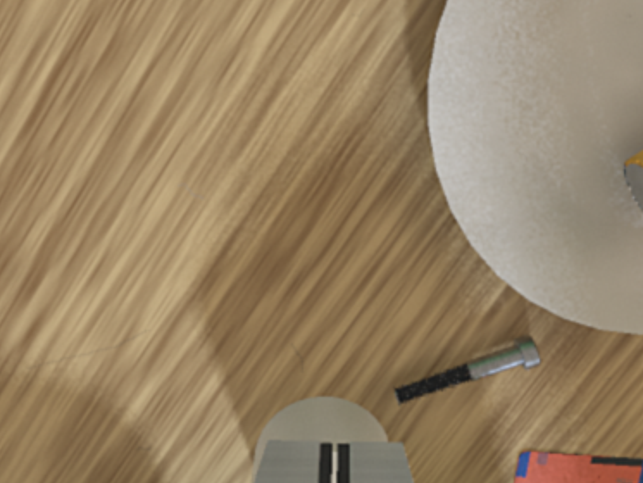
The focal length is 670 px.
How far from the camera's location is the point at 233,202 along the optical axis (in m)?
0.239

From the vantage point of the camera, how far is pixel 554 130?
0.757 feet

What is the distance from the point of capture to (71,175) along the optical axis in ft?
0.772

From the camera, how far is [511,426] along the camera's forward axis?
26.1 cm

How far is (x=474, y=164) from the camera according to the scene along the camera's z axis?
224 millimetres

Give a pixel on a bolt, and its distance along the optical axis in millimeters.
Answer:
(474, 370), 245 millimeters
